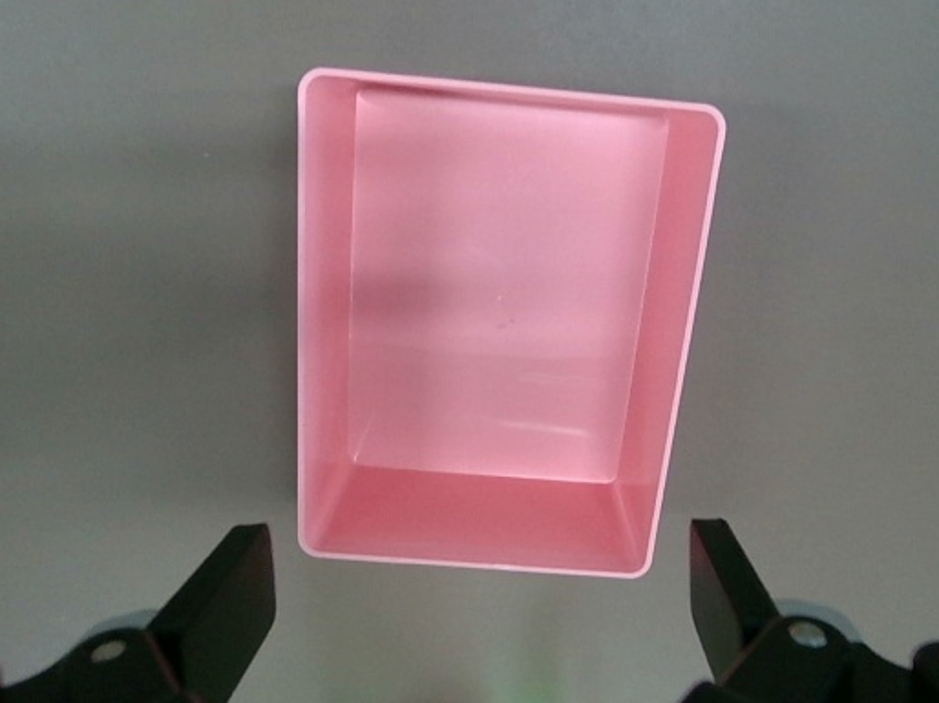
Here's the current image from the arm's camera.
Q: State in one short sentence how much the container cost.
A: The photo can't tell me how much the container cost.
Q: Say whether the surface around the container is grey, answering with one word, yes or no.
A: Yes
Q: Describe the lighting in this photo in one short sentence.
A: The lighting is soft and somewhat dim, with faint shadows and a few mild reflections.
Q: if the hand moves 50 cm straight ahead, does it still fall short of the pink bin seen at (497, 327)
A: no
